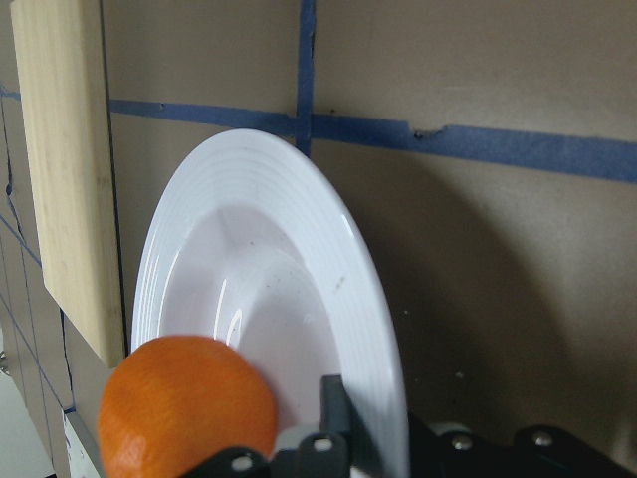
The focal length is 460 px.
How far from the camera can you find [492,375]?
0.147m

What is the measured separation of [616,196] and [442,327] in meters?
0.067

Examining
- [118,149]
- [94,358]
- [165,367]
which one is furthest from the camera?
[94,358]

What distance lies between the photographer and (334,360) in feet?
0.582

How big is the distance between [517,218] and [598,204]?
0.071 ft

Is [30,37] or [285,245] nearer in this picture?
[285,245]

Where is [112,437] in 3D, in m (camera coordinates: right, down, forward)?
(-0.082, 0.079, 0.183)

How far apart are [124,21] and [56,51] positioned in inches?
4.82

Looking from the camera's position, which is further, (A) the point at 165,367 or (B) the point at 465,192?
(A) the point at 165,367

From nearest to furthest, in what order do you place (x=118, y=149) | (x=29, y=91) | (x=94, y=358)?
(x=118, y=149)
(x=29, y=91)
(x=94, y=358)

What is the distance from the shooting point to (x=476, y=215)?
5.61 inches

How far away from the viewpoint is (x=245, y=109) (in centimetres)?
22.5

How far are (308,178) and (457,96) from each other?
2.05 inches

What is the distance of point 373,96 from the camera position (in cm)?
16.5

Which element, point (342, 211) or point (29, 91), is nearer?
point (342, 211)

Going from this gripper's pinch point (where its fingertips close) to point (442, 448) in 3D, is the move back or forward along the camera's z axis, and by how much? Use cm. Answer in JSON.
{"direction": "back", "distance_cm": 5.0}

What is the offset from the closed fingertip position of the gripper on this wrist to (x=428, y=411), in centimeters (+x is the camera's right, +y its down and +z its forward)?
(2.7, 0.5, 0.7)

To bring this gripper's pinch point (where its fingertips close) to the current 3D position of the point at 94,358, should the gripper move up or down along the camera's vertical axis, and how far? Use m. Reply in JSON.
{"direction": "down", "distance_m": 0.079}

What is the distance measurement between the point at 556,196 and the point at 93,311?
0.424m

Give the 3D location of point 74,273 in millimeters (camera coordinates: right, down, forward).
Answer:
(-246, 34, 462)

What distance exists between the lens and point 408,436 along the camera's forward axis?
4.49 inches

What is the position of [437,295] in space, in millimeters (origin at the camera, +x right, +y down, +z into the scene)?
(40, 19, 157)

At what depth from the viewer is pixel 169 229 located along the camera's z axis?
0.244m

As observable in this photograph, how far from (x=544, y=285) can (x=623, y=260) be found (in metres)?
0.021

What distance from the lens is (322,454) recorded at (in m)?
0.109

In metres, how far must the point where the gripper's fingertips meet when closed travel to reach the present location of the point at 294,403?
0.052

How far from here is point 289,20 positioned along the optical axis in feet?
0.628
